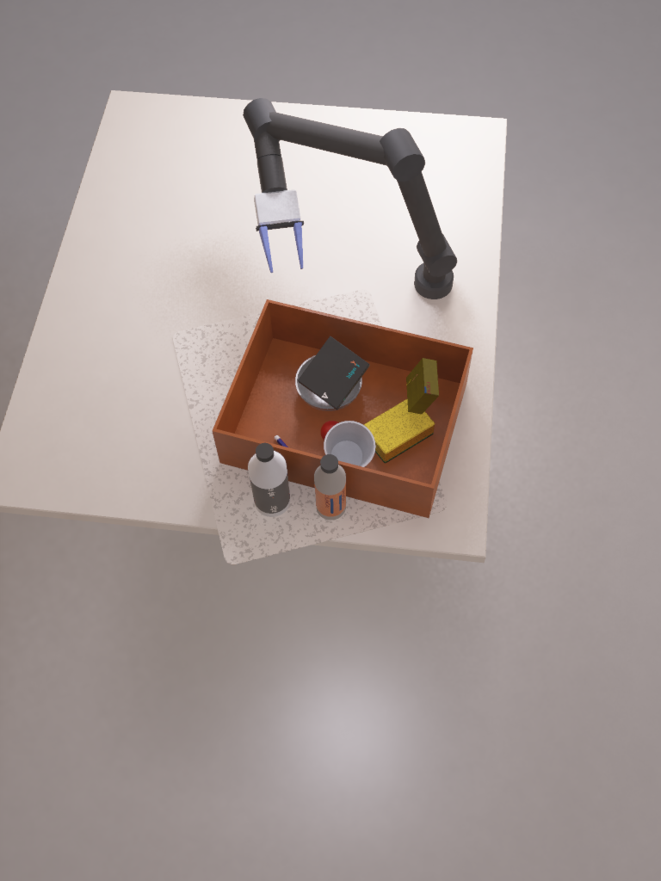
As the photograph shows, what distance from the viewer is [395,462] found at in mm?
1843

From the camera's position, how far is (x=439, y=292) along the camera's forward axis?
6.583 ft

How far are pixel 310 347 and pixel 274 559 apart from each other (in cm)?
81.5

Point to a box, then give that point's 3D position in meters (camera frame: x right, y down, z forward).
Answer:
(422, 386), at (0.165, -0.097, 1.794)

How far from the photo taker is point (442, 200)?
2.162 m

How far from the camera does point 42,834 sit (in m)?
2.288

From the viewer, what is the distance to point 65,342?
1.994m

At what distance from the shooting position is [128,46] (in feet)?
11.798

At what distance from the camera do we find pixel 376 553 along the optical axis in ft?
8.577

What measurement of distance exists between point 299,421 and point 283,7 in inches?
93.96

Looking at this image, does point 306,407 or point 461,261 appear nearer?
point 306,407

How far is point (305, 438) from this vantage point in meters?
1.872

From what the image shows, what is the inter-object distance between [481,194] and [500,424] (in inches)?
32.01

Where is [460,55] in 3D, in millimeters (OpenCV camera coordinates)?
(461, -1369, 3543)

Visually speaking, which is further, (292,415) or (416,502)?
(292,415)

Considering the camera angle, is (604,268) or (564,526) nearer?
(564,526)

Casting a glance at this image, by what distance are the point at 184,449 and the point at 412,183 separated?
638 millimetres

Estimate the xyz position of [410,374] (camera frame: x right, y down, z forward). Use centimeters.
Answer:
(15.0, -12.2, 185.3)
